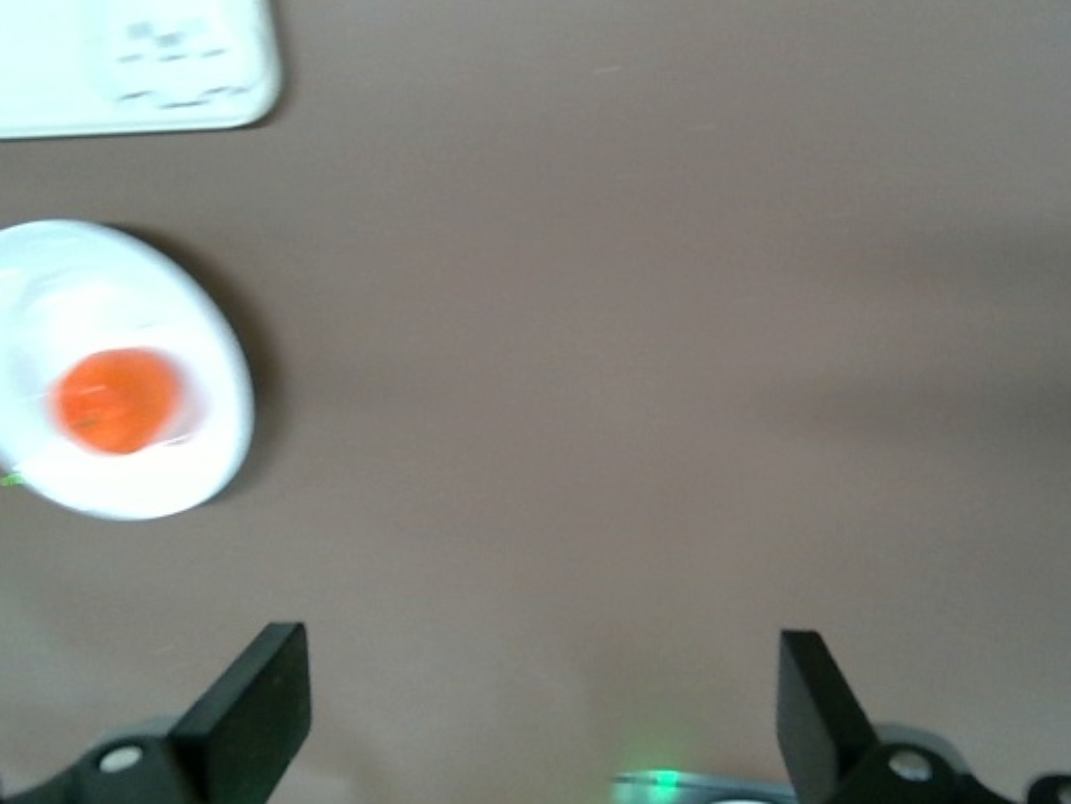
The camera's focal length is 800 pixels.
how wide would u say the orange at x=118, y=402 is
0.08 meters

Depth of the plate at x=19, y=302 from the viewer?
0.57 meters

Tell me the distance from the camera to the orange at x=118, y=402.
0.54 meters

